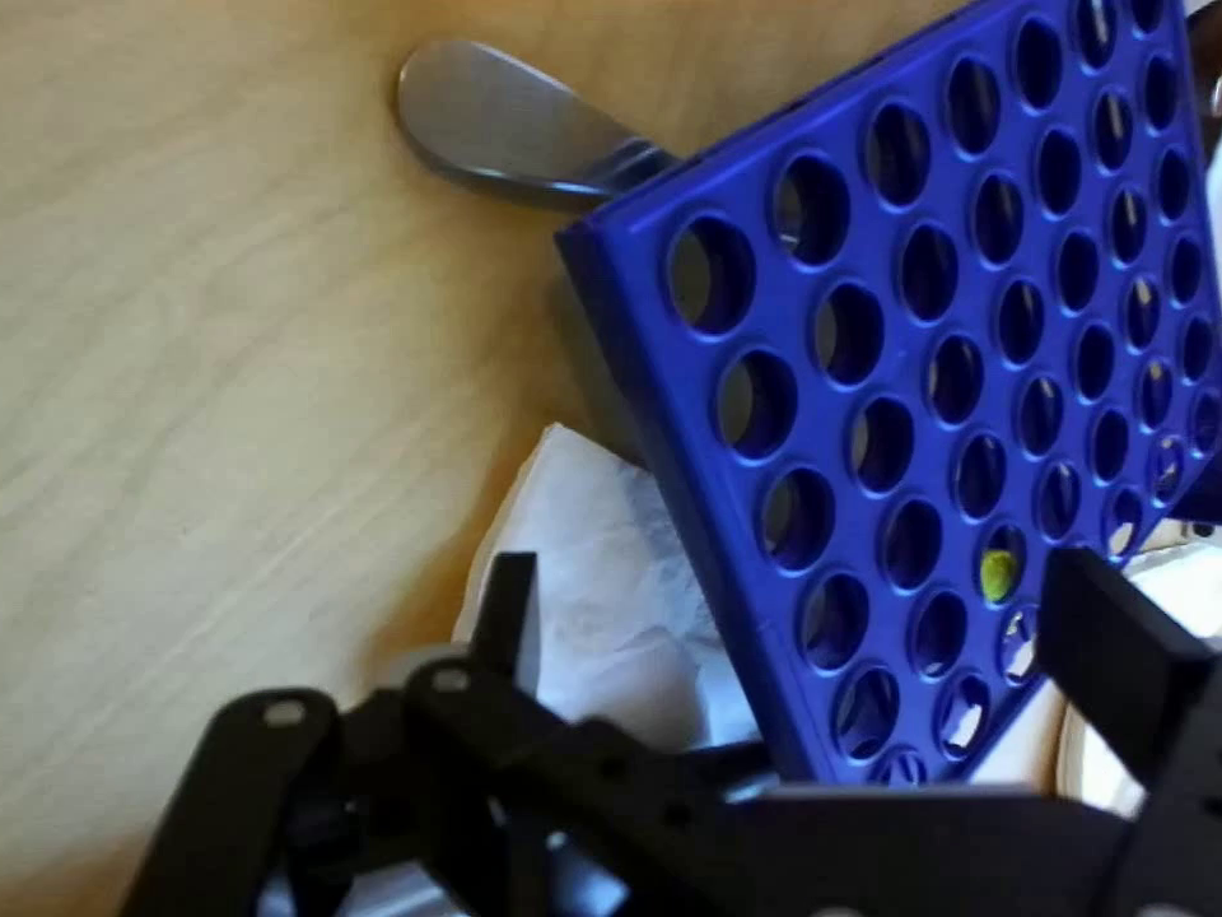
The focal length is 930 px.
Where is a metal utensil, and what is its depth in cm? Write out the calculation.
Pixel: (512, 122)
Opposite edges: (500, 191), (557, 80)
Apparent size = sqrt((557 - 500)^2 + (191 - 80)^2) = 125 px
True size ≈ 2.7 cm
Depth = focal length * true size / apparent size = 930 * 2.7 / 125 = 20.1 cm
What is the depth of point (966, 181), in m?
0.249
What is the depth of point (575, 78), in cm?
20.5
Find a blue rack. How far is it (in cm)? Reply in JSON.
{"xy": [929, 440], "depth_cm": 25.3}
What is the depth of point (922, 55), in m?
0.233
